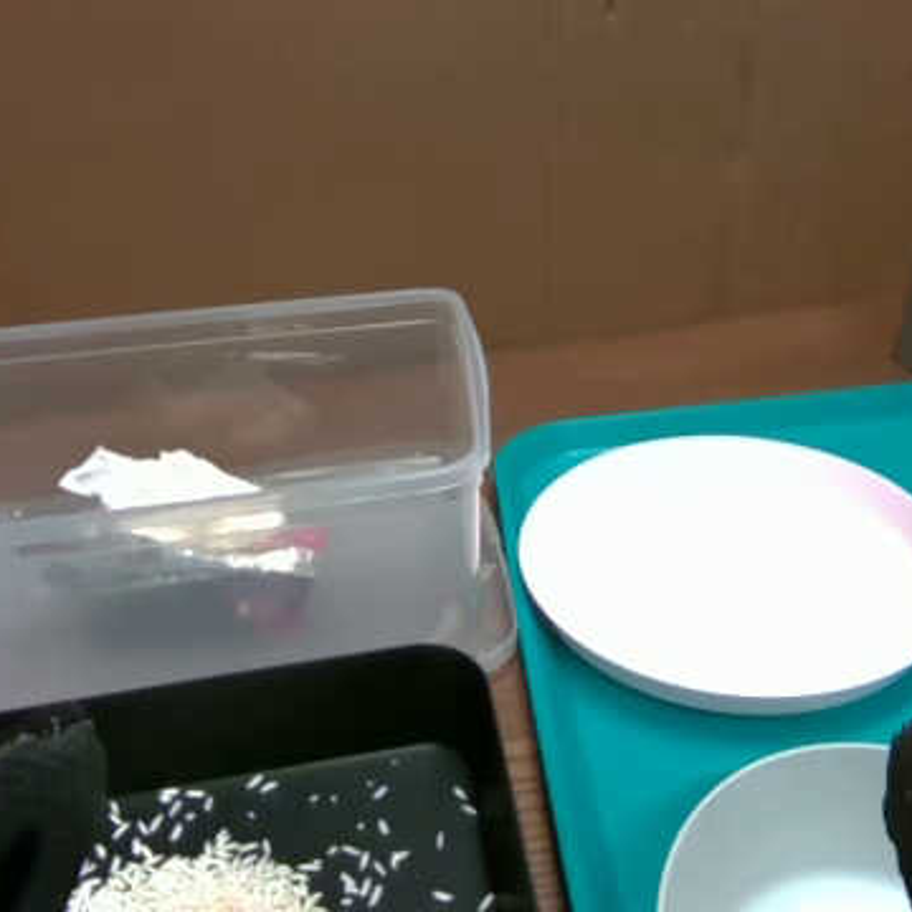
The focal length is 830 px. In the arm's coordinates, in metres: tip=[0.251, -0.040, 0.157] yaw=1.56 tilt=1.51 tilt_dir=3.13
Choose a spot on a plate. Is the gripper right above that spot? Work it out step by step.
Plate: at (741, 571)
Where the gripper would land: below the picture
Error right in the picture ≈ 0.099 m
Error up in the picture ≈ 0.233 m
Picture right, in the arm's axes = (cos(yaw), sin(yaw)) = (cos(1.56), sin(1.56)) = (0.011, 1.000)
Picture up, in the arm's axes = (-sin(yaw), cos(yaw)) = (-1.000, 0.011)
Move = error right × picture right + error up × picture up = 0.099 × (0.011, 1.000) + 0.233 × (-1.000, 0.011) = (-0.232, 0.102) m
New position = tip + move = (0.251, -0.040) + (-0.232, 0.102) = (0.019, 0.062) m
Length of the move = √((-0.232)² + 0.102²) = 0.253 m
Lined up (within 0.02 m)? 0.253 ≥ 0.02, so no
